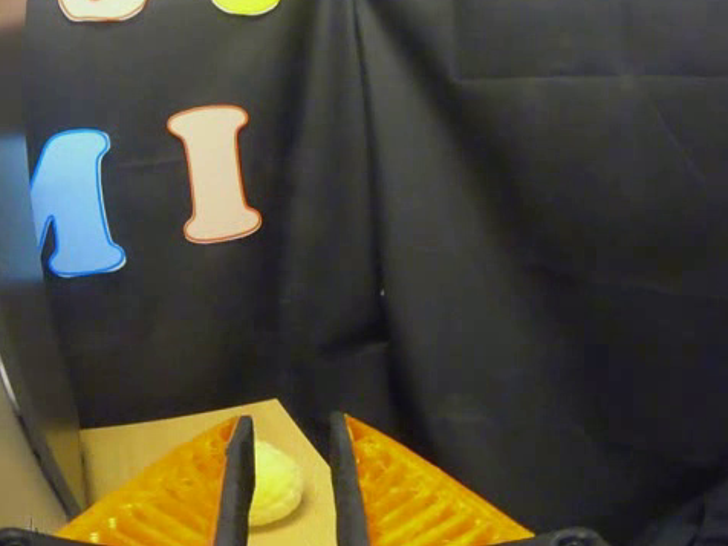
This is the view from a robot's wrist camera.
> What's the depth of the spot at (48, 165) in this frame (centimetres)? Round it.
72 cm.
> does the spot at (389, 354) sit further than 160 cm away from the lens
No.
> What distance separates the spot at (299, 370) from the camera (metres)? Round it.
1.10 m.
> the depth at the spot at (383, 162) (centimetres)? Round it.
93 cm.
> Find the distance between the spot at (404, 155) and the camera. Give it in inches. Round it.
36 in.
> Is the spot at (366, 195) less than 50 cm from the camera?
No.
